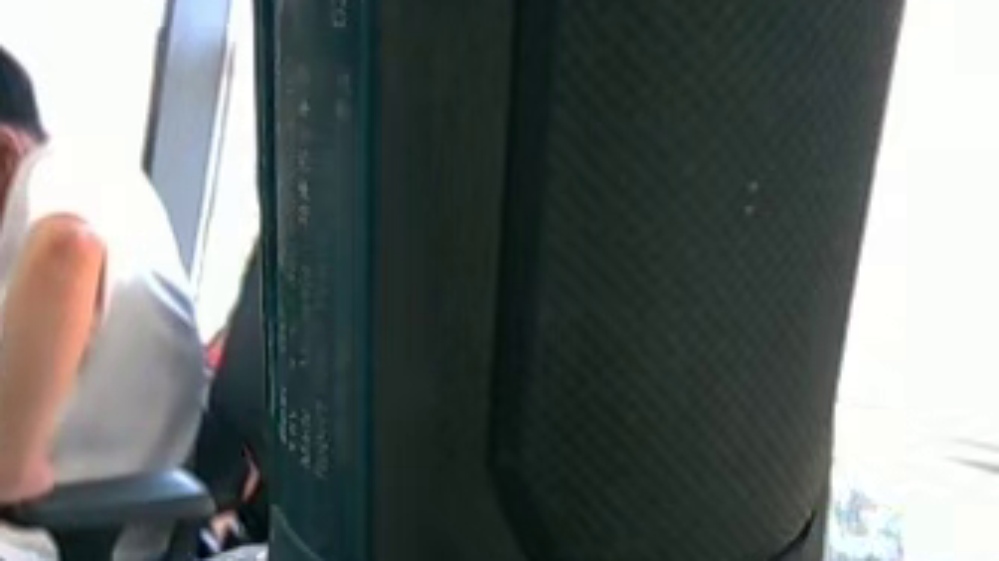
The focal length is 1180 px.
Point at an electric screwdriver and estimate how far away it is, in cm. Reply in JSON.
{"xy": [580, 61], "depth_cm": 5.4}
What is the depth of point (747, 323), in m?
0.061
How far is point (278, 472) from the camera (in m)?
0.071
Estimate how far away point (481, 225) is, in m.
0.056
